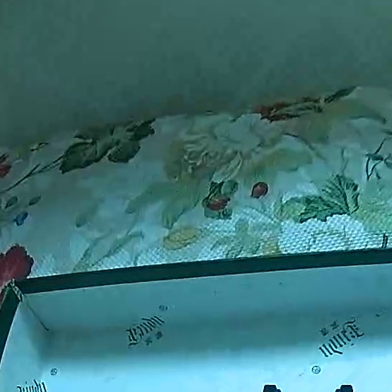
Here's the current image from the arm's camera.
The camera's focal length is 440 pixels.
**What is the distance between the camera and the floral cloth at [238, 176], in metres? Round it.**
Looks like 0.25 metres.

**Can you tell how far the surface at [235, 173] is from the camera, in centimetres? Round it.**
About 25 centimetres from the camera.

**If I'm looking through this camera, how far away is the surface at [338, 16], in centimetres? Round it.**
Estimated at 32 centimetres.

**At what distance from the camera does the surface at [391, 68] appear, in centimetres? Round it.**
Maybe 34 centimetres.

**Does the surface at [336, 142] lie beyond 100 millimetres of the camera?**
Yes

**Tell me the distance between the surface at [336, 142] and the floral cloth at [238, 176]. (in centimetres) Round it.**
It's about 6 centimetres.

